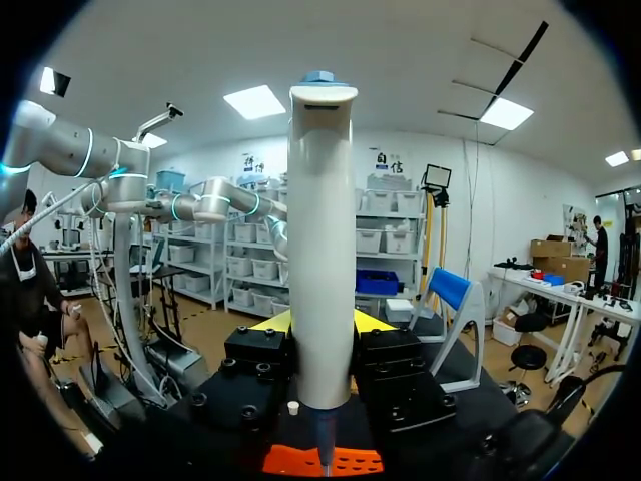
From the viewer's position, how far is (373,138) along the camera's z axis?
105.85 inches

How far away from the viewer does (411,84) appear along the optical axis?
5.230 ft

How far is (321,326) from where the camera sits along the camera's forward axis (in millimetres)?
70

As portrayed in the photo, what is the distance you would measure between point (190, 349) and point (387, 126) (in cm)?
318.2

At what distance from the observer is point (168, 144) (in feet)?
9.73

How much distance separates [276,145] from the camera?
9.767 feet

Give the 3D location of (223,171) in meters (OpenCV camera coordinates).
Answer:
(-1.698, -1.049, 3.154)

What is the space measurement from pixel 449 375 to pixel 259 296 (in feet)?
7.49

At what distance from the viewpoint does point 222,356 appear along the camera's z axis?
1.48m

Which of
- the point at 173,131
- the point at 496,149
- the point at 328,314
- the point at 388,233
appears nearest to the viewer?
the point at 328,314

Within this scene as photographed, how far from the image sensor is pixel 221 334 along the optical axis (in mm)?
1878

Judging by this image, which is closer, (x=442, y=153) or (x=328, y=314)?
(x=328, y=314)

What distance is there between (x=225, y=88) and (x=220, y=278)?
248.4cm

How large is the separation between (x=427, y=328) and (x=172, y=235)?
3.53m

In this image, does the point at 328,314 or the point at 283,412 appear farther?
the point at 283,412

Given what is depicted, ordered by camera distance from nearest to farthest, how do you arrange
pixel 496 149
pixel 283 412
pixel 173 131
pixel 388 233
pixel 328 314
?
1. pixel 328 314
2. pixel 283 412
3. pixel 388 233
4. pixel 496 149
5. pixel 173 131

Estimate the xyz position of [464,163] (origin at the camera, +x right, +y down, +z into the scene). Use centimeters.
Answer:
(198.6, -100.6, 242.0)

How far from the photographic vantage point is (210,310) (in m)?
2.44

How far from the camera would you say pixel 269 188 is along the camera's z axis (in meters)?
2.39

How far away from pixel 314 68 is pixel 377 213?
160.4 centimetres

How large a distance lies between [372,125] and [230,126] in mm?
2083

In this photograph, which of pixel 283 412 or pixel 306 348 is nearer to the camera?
pixel 306 348

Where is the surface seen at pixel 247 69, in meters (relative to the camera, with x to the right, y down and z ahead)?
(-0.750, -1.600, 1.489)
